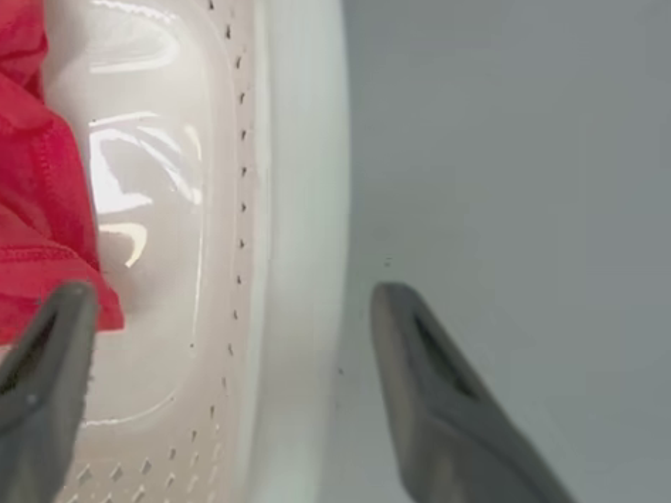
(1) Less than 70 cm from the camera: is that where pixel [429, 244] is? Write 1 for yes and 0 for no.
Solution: 1
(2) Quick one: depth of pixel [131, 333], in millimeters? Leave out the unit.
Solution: 275
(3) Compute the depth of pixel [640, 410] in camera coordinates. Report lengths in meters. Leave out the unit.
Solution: 0.295
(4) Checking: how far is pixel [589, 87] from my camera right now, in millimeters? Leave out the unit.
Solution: 284
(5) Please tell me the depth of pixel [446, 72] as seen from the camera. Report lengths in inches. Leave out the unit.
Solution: 11.1
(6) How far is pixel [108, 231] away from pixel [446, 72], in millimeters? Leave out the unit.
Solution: 146
